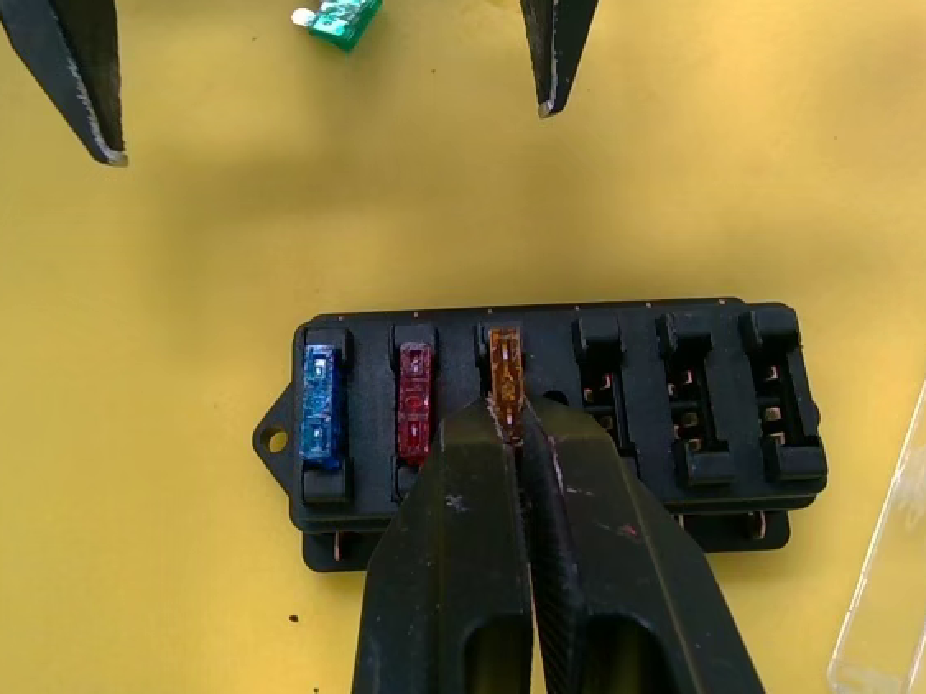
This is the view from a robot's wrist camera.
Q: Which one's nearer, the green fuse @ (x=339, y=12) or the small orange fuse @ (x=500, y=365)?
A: The small orange fuse
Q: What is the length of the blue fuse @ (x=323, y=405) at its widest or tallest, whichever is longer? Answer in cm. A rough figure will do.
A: 2 cm
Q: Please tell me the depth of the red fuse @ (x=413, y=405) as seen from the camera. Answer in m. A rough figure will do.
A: 0.11 m
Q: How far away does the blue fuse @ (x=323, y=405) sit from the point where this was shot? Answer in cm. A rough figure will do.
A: 11 cm
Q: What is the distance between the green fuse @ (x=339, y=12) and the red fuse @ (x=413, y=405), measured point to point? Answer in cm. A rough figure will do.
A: 11 cm
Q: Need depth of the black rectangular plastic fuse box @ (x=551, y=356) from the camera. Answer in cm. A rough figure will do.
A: 12 cm
